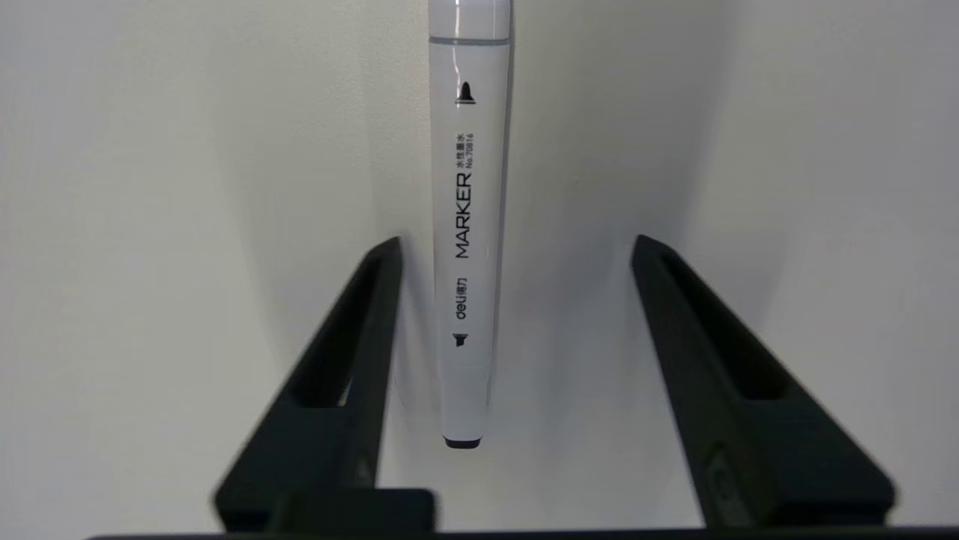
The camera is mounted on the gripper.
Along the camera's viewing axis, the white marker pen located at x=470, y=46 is 9.1 centimetres out.
